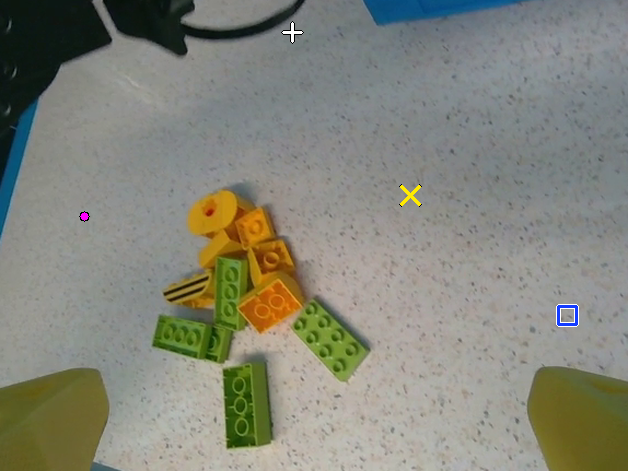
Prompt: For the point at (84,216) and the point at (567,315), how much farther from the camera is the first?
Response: The gap is 30.4cm.

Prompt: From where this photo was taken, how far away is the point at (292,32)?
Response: About 46.5cm.

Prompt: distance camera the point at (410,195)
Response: It's roughly 34.5cm from the lens.

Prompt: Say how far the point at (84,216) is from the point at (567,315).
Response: It comes to 56.6cm.

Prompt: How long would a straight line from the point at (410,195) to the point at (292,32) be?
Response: Best guess: 24.7cm.

